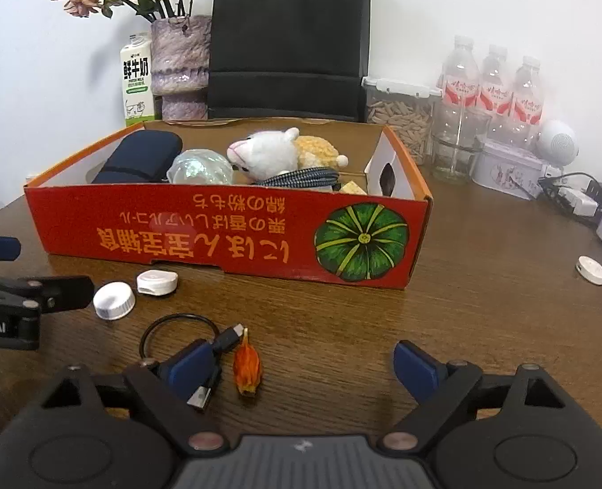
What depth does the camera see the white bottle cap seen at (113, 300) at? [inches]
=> 7.5 inches.
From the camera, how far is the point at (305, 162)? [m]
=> 0.338 metres.
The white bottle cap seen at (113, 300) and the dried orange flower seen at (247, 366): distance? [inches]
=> 4.2 inches.
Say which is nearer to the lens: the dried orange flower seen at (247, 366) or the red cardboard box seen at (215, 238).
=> The dried orange flower.
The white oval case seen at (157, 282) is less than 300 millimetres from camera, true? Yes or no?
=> Yes.
